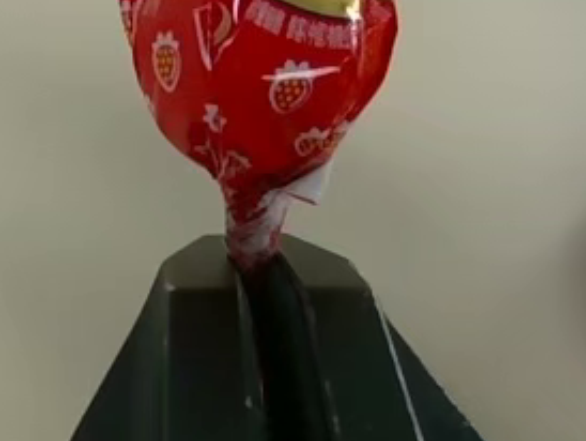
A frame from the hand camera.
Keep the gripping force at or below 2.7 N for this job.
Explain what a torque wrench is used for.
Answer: A torque wrench is used to tighten bolts or nuts to a set torque.
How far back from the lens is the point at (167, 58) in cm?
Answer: approx. 7.9 cm
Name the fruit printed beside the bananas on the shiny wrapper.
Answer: No bananas are visible; the printed fruit is strawberries.
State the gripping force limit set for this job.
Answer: The gripping force limit is 2.7 N.
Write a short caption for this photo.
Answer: A lollipop in a red strawberry-print wrapper stands above a dark gripper against a pale background.
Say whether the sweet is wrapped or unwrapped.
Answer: It is still wrapped.
